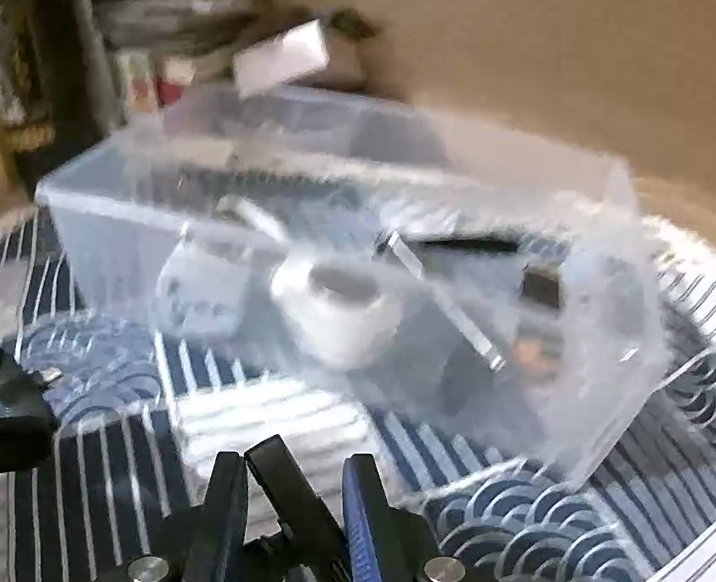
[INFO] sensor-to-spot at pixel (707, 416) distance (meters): 0.216
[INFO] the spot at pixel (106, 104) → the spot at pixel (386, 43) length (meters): 0.217
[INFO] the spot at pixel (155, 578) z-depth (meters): 0.069
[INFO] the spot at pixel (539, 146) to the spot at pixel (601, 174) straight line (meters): 0.039
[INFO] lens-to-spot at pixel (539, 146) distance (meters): 0.272
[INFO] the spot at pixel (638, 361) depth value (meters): 0.145
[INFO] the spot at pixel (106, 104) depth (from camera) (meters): 0.350
